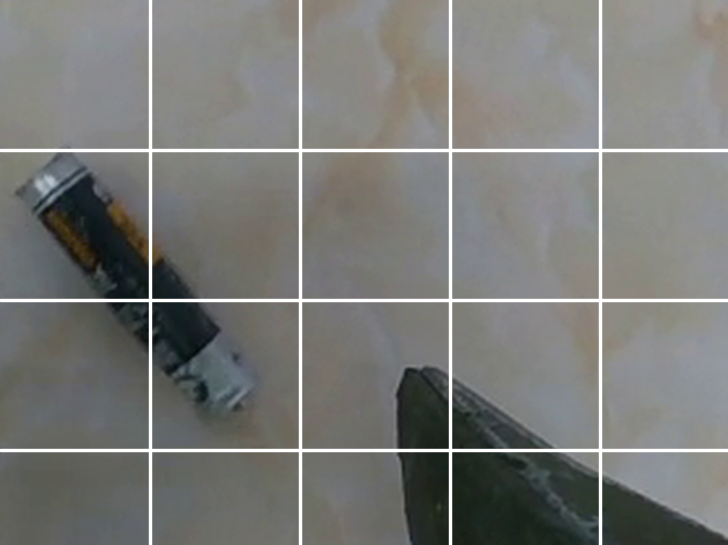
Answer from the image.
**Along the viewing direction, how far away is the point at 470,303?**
~17.9 centimetres

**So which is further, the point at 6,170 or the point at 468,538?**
The point at 6,170

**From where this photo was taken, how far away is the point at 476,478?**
~11.6 centimetres

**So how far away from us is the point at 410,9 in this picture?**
~18.1 centimetres

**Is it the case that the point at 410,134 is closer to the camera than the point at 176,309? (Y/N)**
N

